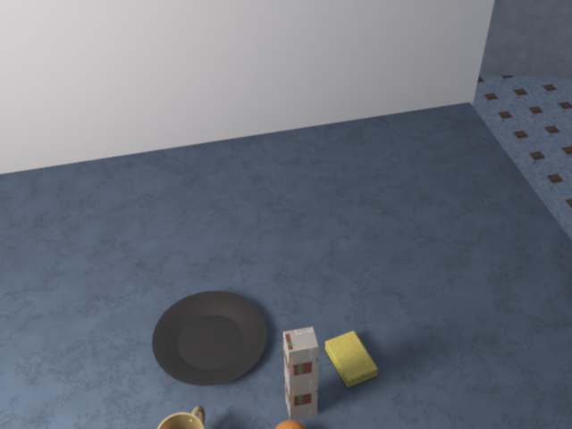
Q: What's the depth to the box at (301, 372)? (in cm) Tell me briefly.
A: Looks like 110 cm.
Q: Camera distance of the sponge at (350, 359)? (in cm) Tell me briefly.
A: Somewhere near 125 cm.
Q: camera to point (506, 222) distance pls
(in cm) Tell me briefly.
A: Depth: 154 cm.
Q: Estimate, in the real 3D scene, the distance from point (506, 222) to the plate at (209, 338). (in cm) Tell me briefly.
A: Around 72 cm.
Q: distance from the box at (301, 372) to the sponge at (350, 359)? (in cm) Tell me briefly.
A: About 18 cm.
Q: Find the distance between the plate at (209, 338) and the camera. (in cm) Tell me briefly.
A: 132 cm or so.
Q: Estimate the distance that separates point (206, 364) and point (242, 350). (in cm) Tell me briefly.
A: My estimate is 7 cm.
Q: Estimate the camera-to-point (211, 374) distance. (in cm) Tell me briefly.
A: Close to 126 cm.
